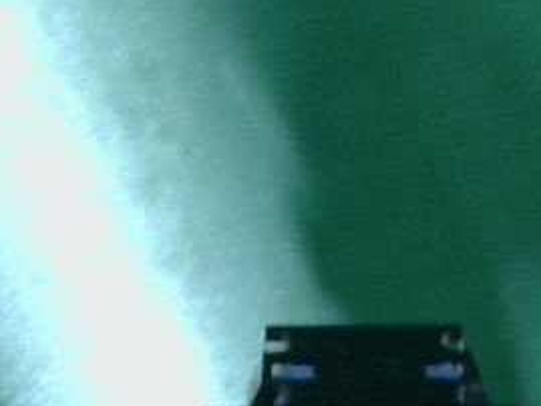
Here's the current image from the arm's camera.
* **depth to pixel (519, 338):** 18 centimeters
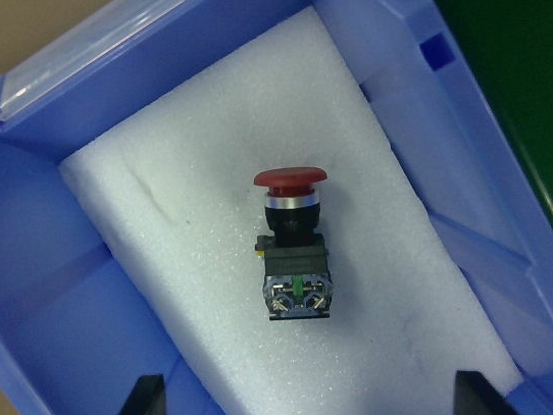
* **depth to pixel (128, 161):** 27 centimeters
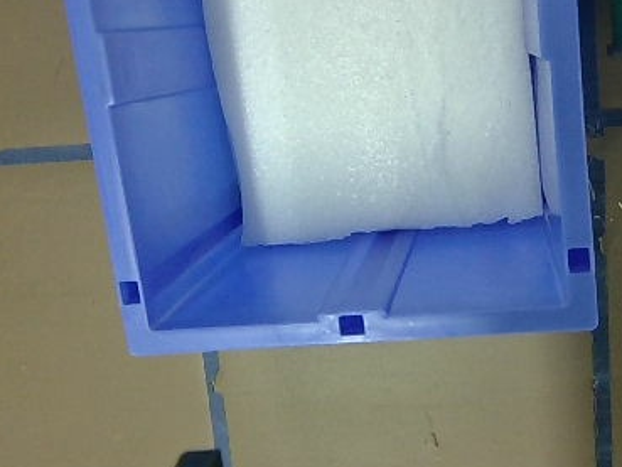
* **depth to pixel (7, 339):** 53 centimeters
